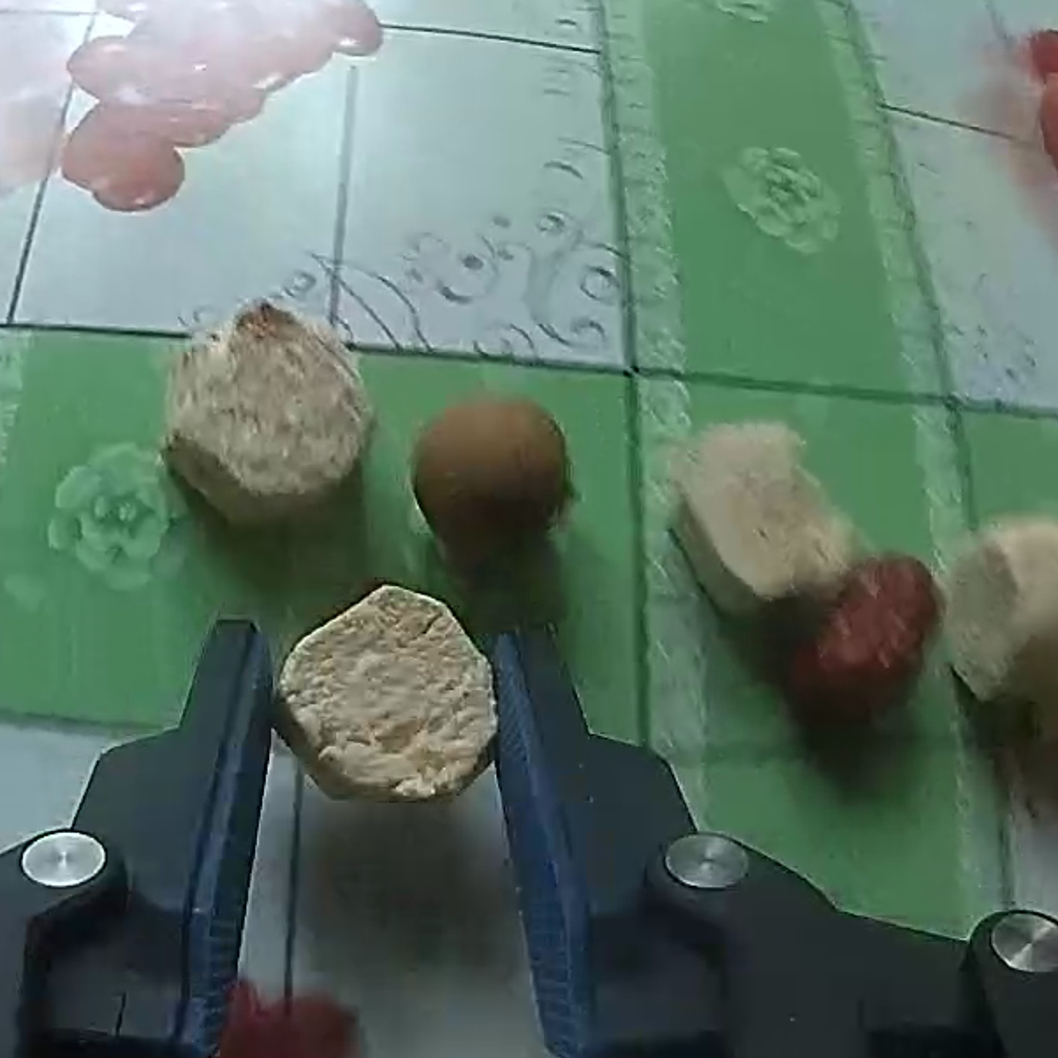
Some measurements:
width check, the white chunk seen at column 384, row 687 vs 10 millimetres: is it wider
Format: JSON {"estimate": true}
